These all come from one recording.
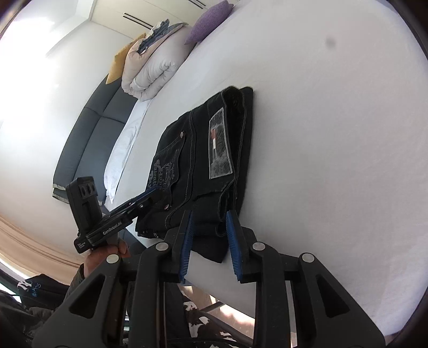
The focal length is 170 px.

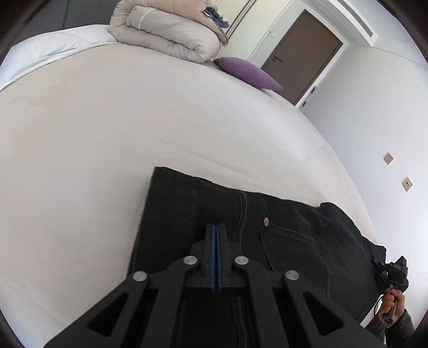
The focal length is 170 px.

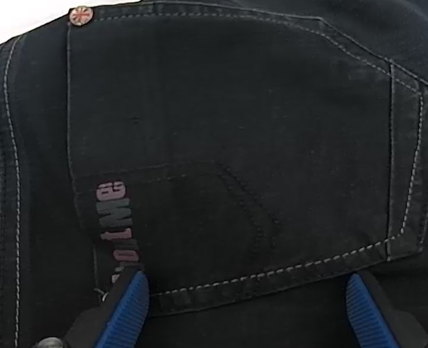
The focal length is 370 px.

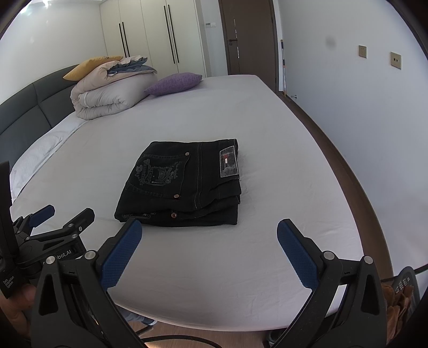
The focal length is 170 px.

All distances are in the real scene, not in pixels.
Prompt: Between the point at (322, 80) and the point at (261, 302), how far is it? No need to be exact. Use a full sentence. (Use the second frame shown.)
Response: The point at (322, 80) lies at a distance from the point at (261, 302) of about 133 inches.

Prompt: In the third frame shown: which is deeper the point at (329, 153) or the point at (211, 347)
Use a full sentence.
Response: As for the point at (329, 153) and the point at (211, 347), the farther away is the point at (329, 153).

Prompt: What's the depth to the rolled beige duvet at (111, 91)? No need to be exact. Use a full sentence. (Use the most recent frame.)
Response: Relative to the camera, the rolled beige duvet at (111, 91) sits at a depth of 34 inches.

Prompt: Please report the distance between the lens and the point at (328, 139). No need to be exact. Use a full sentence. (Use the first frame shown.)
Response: Relative to the camera, the point at (328, 139) sits at a depth of 5 inches.

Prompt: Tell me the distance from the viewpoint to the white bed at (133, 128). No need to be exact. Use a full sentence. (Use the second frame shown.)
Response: The z-distance from the camera to the white bed at (133, 128) is 8 inches.

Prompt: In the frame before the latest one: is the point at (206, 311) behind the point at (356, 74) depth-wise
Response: No

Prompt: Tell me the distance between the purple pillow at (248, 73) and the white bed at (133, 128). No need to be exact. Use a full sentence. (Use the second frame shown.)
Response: The real-world distance between the purple pillow at (248, 73) and the white bed at (133, 128) is approximately 35 inches.

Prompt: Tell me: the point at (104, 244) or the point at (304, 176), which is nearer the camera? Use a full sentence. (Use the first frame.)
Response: Out of the point at (104, 244) and the point at (304, 176), closest to the camera is the point at (304, 176).

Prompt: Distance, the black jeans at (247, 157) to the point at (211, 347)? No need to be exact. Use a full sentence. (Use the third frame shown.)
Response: The direct distance between the black jeans at (247, 157) and the point at (211, 347) works out to 3 inches.

